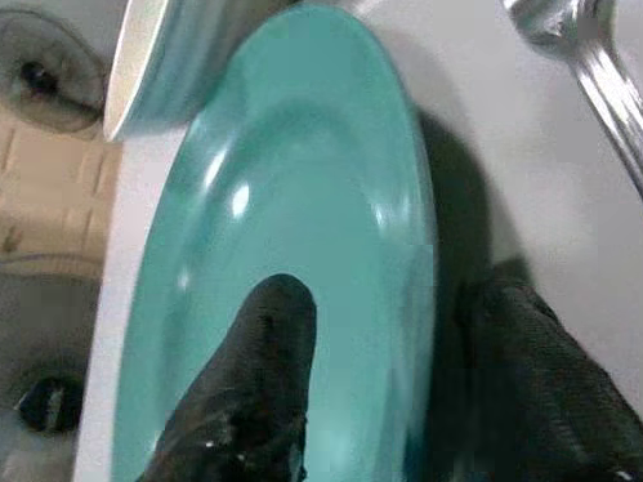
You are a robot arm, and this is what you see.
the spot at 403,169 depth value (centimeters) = 10
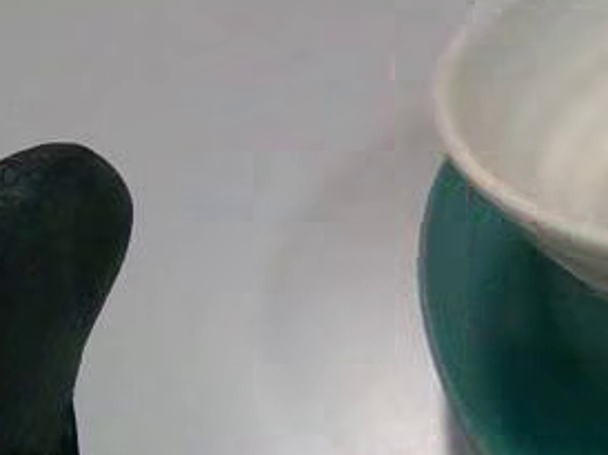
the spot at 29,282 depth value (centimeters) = 8
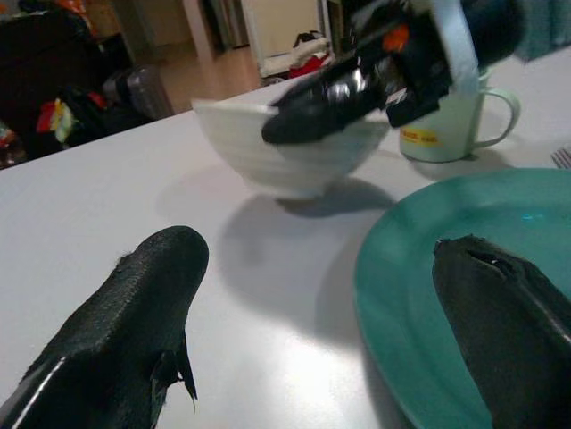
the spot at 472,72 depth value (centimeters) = 16
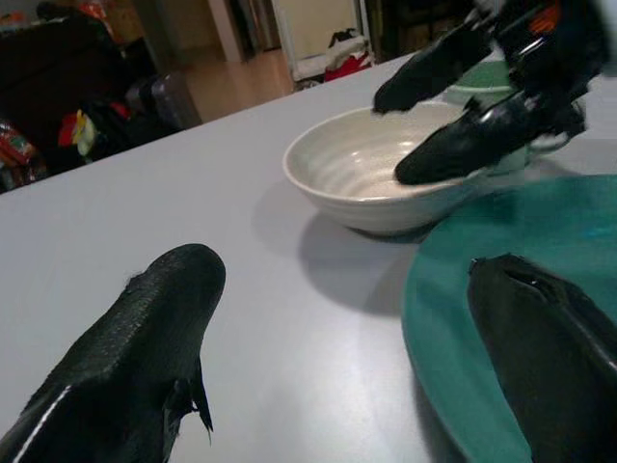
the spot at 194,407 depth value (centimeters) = 8
